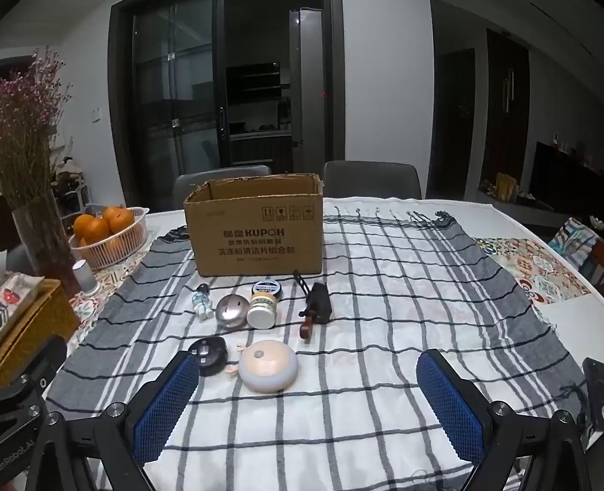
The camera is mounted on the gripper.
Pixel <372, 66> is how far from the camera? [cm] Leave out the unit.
130.8
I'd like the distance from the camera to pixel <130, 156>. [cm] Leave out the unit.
156.7
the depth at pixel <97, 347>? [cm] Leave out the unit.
31.1
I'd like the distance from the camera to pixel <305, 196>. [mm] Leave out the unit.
400
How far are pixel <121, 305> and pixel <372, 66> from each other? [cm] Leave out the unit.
168.2
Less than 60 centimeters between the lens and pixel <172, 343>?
yes
